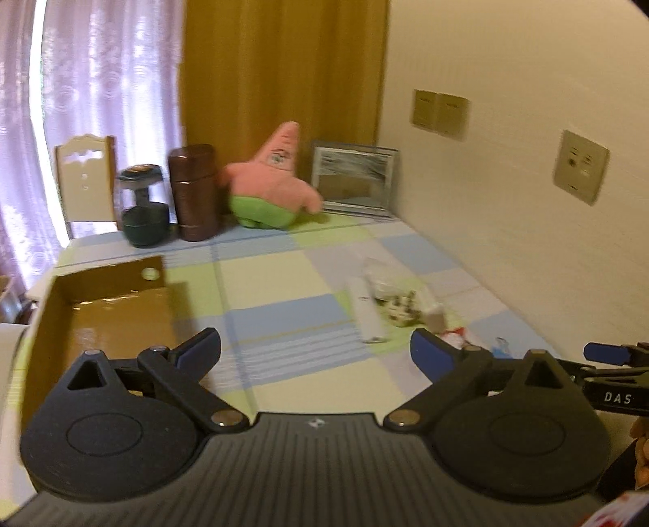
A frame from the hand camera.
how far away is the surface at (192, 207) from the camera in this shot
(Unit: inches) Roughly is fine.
Around 23 inches
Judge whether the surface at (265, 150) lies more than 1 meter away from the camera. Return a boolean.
False
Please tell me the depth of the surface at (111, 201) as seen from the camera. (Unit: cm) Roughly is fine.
Around 103 centimeters
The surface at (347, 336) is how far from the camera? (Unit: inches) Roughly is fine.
Around 17 inches
